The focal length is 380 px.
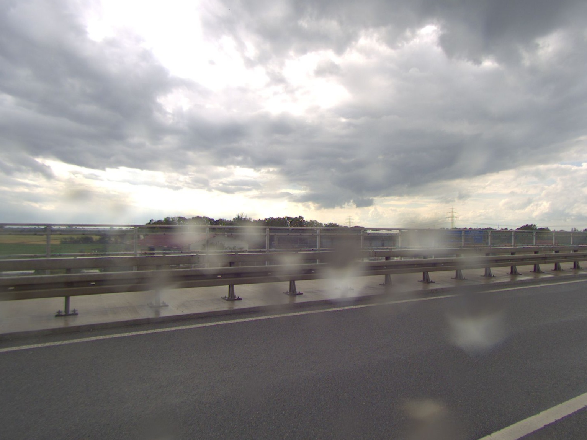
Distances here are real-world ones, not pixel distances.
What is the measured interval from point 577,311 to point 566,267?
751 centimetres

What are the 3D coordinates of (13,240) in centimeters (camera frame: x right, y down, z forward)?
(-595, 42, 795)

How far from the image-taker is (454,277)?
9924mm

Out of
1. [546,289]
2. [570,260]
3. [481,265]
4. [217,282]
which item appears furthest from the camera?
[570,260]

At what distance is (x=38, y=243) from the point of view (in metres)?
8.11

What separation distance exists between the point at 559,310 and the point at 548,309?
157 millimetres

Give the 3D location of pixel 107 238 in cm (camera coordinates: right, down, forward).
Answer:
(-442, 42, 888)

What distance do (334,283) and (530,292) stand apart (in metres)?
4.37

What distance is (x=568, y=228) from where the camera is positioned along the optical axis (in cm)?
2043

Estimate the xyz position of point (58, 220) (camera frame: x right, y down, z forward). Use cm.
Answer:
(-518, 1, 825)

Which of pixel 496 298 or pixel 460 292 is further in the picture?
pixel 460 292

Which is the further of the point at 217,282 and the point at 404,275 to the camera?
the point at 404,275

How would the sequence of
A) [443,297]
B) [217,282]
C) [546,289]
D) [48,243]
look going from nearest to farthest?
[217,282]
[443,297]
[48,243]
[546,289]

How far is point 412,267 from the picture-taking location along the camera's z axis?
9.11m

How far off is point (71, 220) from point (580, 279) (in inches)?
521

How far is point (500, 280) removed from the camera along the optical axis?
1011 centimetres

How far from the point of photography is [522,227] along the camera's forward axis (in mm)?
18181

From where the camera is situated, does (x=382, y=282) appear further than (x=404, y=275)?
No

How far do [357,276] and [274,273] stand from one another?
10.6ft

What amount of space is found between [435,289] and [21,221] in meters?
9.22

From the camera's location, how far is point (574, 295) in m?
8.08

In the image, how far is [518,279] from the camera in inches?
410

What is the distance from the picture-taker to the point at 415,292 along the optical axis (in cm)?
821
